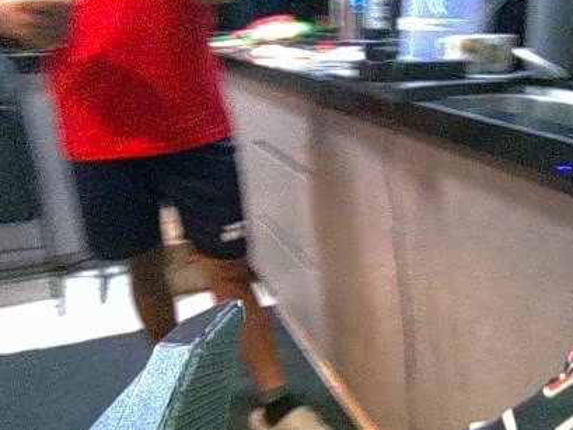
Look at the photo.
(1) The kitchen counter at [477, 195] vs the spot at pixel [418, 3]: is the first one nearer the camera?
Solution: yes
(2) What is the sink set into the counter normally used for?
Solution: Washing dishes and hands
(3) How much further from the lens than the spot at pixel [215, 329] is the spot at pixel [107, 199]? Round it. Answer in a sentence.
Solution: How much farther the spot at pixel [107, 199] is than the spot at pixel [215, 329] from the camera: 102 cm.
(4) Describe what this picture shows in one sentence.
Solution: A blurry view of a person in a red shirt and dark shorts standing beside a kitchen counter with a black top and pale cabinets, with a grey gripper tip in the foreground.
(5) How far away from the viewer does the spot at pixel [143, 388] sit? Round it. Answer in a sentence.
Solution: The camera is separated from the spot at pixel [143, 388] by 8 cm.
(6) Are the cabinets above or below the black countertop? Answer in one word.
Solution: Below
